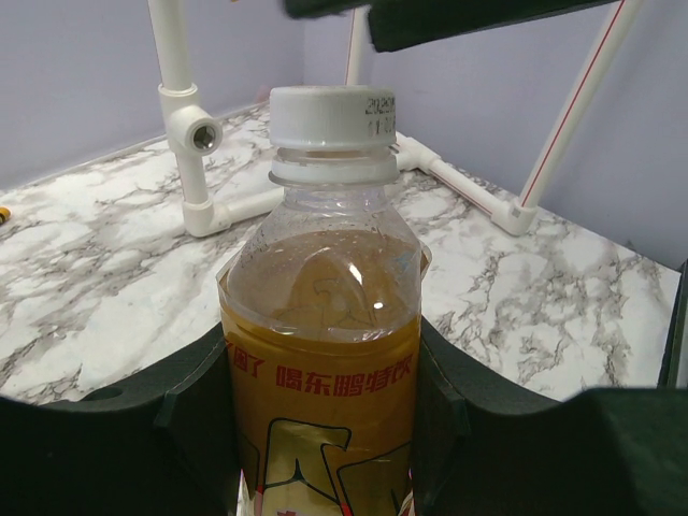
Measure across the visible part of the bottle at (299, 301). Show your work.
Physical size ~ 4.9 cm
Opposite edges: (219, 301), (420, 301)
Apparent size = 420 - 219 = 201 px
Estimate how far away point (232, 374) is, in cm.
10.8
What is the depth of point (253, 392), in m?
0.099
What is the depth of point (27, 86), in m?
0.493
